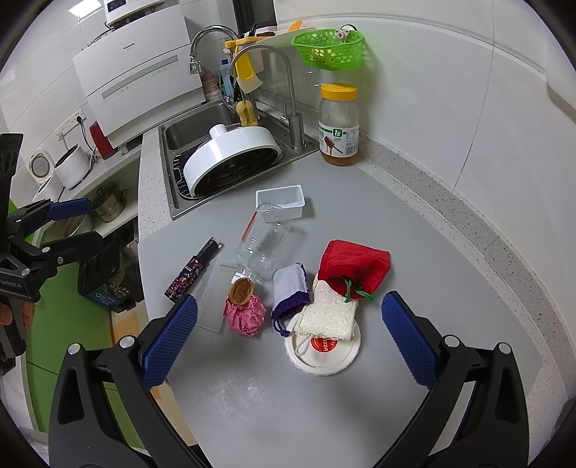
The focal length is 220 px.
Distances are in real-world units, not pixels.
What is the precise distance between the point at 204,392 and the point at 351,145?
504 mm

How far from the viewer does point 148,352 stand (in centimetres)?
6.3

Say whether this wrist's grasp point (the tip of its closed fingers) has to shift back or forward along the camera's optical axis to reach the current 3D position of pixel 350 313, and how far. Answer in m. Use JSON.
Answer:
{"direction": "forward", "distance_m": 0.103}

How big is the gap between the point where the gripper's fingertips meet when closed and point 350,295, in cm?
13.8

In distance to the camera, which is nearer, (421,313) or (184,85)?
(421,313)

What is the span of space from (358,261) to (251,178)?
0.317m

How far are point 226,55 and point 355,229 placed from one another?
118.5cm

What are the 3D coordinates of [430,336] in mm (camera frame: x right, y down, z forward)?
(58, 42, 69)

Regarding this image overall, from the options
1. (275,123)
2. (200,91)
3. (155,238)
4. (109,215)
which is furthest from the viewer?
(109,215)

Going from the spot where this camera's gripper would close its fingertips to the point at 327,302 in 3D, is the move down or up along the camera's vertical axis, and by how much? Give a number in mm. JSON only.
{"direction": "down", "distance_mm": 45}

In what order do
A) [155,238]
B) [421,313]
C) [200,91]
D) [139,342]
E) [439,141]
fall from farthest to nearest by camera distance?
[200,91]
[155,238]
[439,141]
[421,313]
[139,342]

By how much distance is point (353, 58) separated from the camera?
0.290 meters

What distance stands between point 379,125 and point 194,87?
903 millimetres

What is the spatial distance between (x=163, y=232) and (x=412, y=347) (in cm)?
46.0

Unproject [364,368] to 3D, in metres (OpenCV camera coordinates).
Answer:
(0.095, 0.168, 0.226)

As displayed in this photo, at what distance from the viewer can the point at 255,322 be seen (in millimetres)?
259

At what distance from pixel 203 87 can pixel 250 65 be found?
67.5 centimetres

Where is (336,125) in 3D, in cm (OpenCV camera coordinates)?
(9.4, -21.2, 39.0)

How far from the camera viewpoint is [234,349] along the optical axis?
10.29 inches

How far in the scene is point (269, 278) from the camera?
1.061 feet

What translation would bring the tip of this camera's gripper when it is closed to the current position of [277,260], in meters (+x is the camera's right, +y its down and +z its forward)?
(-0.018, 0.004, 0.212)

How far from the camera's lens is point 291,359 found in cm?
23.6

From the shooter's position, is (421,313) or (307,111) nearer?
(421,313)

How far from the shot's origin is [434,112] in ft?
0.879

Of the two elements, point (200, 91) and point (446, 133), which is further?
point (200, 91)

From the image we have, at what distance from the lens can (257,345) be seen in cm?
26.2

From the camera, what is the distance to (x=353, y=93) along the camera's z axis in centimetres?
34.2
